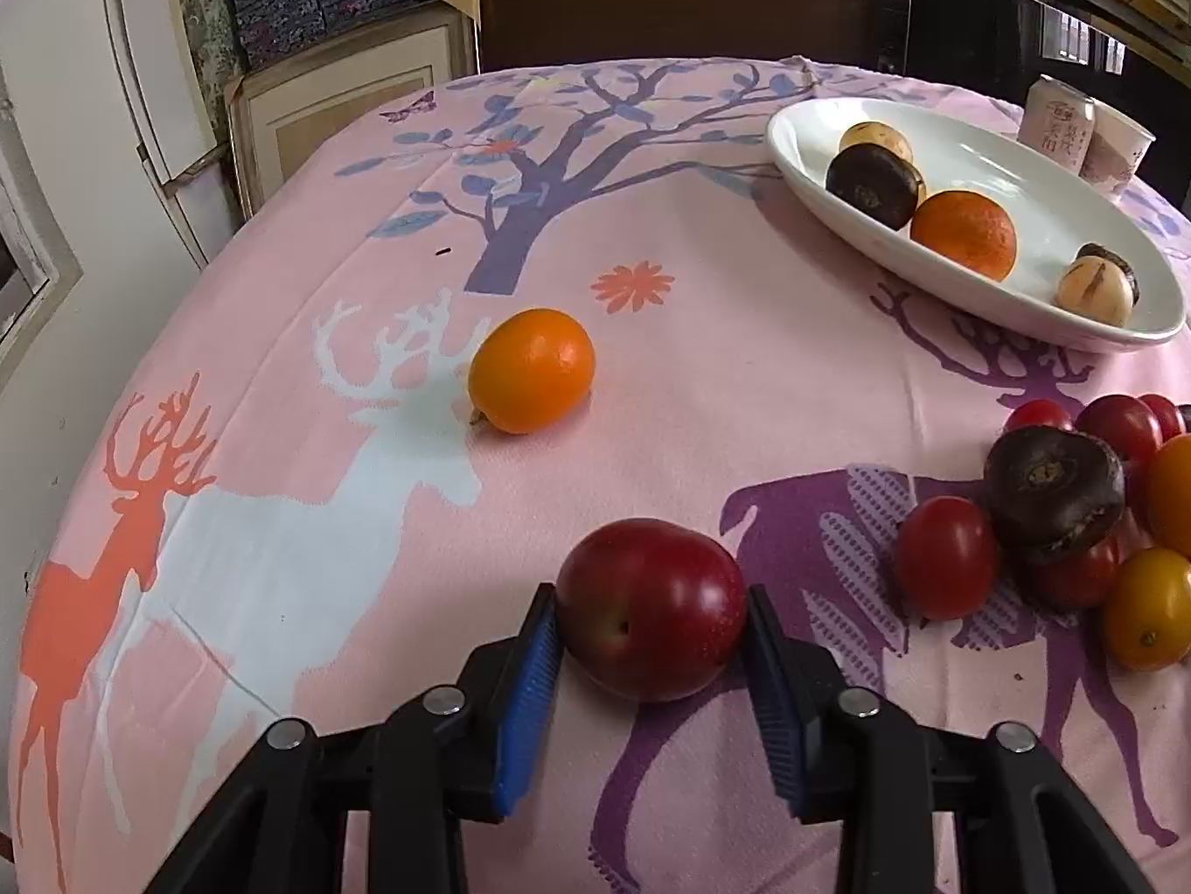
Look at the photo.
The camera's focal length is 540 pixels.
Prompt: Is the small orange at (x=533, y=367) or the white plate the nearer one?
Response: small orange

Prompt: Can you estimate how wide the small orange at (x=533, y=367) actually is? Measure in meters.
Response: 0.041

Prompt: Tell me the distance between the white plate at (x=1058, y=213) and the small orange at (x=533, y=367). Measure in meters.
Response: 0.356

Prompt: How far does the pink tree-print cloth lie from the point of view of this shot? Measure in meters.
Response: 0.145

